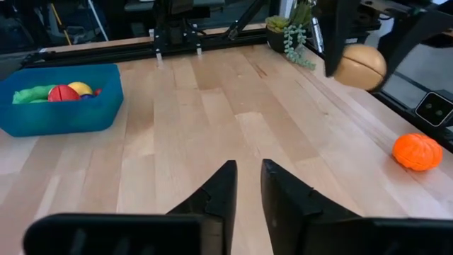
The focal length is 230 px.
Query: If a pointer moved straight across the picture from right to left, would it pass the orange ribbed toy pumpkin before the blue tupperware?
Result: yes
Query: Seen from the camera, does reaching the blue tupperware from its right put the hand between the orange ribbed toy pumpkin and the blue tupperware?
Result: yes
